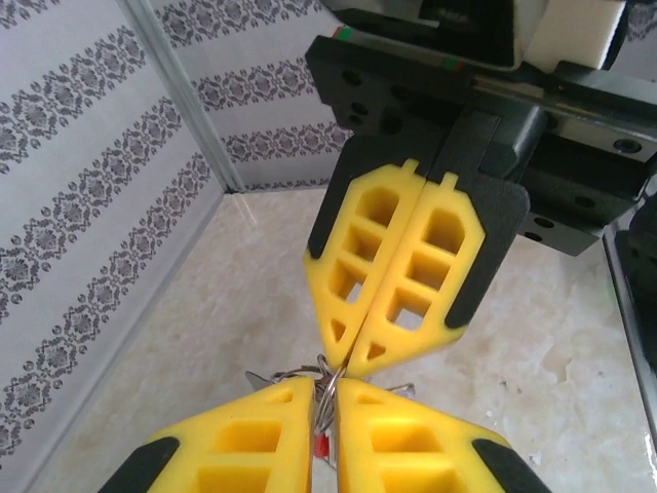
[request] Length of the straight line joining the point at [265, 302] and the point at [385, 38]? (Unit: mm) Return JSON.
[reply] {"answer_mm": 574}
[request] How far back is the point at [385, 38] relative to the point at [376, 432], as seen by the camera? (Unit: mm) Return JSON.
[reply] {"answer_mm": 40}
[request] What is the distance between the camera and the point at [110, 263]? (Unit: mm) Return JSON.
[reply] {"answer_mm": 693}
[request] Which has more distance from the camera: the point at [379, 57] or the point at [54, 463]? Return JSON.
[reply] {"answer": "point at [54, 463]"}
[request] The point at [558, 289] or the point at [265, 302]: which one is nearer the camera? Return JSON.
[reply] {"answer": "point at [558, 289]"}
